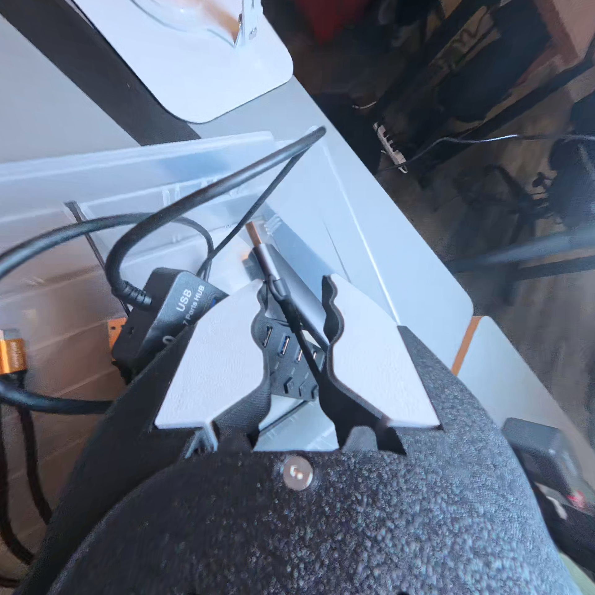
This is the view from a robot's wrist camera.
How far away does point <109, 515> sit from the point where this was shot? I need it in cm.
4.5
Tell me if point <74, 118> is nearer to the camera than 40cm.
Yes
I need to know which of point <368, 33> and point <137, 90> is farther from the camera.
point <368, 33>
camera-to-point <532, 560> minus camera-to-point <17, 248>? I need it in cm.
-3.0
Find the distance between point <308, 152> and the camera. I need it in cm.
28.4
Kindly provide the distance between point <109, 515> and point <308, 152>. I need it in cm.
31.8
